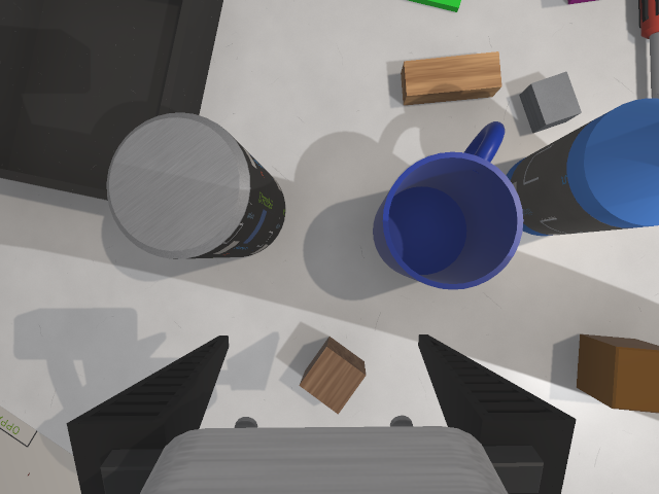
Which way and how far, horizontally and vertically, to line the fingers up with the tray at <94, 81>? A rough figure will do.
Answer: 18 cm left / 13 cm up
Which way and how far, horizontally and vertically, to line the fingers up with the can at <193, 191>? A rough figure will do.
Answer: 6 cm left / 5 cm up
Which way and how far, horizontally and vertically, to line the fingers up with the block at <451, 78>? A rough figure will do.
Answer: 9 cm right / 12 cm up
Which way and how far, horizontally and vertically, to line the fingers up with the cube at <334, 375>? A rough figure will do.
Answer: 1 cm right / 8 cm down
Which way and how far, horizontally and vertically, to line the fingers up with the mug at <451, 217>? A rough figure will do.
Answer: 10 cm right / 2 cm up
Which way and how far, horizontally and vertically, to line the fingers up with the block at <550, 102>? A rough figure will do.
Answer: 16 cm right / 10 cm up
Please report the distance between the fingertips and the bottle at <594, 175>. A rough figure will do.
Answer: 15 cm
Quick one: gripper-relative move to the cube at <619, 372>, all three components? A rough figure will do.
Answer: 19 cm right / 6 cm down / 7 cm forward
